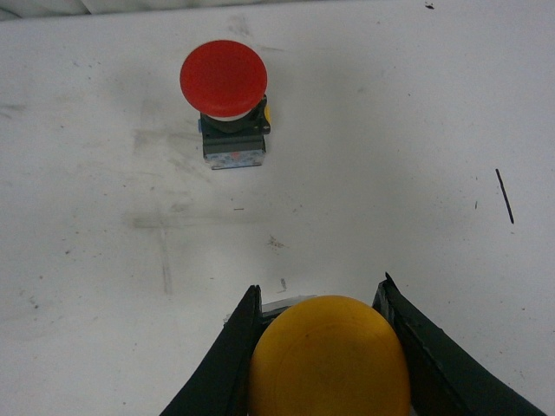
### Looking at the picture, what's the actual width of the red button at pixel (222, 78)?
Looks like 3.7 cm.

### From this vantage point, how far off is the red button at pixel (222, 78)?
15.2 cm.

